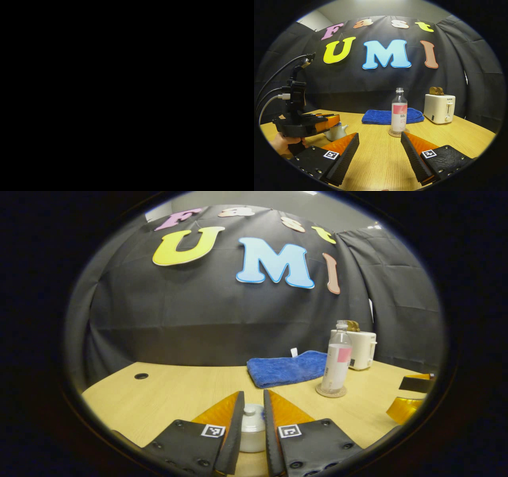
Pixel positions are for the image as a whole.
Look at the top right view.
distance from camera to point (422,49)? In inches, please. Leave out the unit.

21.1

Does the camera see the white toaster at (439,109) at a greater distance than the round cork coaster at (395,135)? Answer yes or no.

yes

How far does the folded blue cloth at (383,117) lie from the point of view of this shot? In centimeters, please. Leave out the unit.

43.1

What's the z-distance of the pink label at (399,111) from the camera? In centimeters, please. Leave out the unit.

27.1

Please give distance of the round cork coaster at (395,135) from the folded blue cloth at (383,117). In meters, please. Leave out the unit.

0.165

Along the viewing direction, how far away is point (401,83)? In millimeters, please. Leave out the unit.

544

